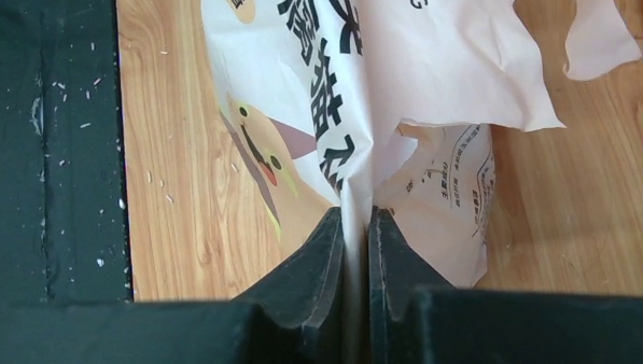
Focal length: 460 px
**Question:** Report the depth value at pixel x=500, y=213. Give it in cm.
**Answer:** About 28.7 centimeters

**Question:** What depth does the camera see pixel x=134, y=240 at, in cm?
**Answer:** About 34.4 centimeters

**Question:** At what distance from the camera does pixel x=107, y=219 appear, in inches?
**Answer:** About 13.8 inches

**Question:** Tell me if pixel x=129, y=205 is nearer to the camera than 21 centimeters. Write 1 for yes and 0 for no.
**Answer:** 0

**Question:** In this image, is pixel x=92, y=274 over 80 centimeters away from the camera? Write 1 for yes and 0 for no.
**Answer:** 0

